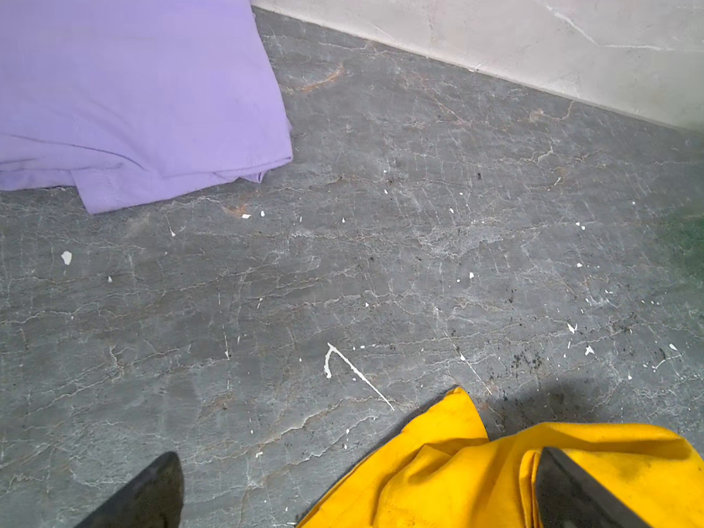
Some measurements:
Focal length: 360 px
in-plane offset from the tool axis to the purple t-shirt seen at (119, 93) = Left by 19 centimetres / up by 8 centimetres.
estimated depth of the purple t-shirt = 28 centimetres.
